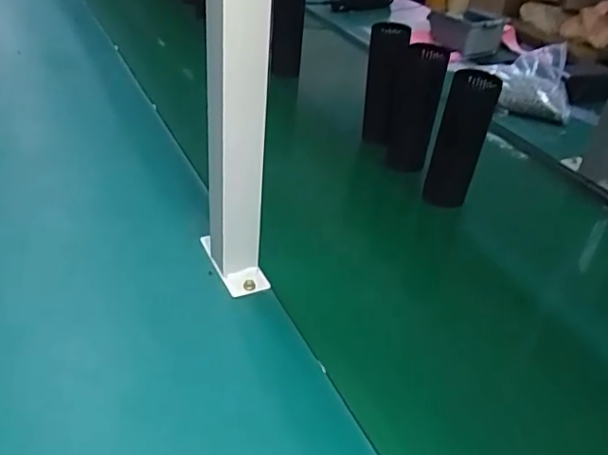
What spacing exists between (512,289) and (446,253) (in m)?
0.105

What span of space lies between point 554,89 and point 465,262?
1.222ft

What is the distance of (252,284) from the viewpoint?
528 mm

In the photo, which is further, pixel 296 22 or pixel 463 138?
pixel 296 22

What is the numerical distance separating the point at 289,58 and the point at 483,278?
0.549m

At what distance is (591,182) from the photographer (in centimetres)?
75.8

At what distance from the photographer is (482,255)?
769 mm

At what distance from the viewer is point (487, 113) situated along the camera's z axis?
635 mm

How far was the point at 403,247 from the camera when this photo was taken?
2.744 feet

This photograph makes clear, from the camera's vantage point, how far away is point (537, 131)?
3.005ft

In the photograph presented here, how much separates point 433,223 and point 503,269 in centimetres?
11.7

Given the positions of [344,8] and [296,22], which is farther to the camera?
[344,8]

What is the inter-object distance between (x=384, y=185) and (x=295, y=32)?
372 mm

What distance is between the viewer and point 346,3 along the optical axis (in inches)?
57.70

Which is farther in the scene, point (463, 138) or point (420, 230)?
point (420, 230)

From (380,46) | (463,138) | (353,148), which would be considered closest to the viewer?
(463,138)

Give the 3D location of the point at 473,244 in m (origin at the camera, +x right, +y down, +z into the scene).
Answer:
(0.238, 0.024, 0.768)

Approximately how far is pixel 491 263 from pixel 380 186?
194 millimetres

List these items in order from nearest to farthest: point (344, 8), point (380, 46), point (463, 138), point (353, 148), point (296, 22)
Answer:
point (463, 138) < point (380, 46) < point (353, 148) < point (296, 22) < point (344, 8)

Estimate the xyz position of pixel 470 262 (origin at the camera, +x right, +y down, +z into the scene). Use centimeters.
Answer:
(23.6, 5.0, 77.5)

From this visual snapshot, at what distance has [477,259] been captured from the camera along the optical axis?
2.531 feet

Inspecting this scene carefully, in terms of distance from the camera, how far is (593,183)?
0.754 metres

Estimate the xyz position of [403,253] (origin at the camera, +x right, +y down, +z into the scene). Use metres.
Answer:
(0.154, 0.041, 0.840)
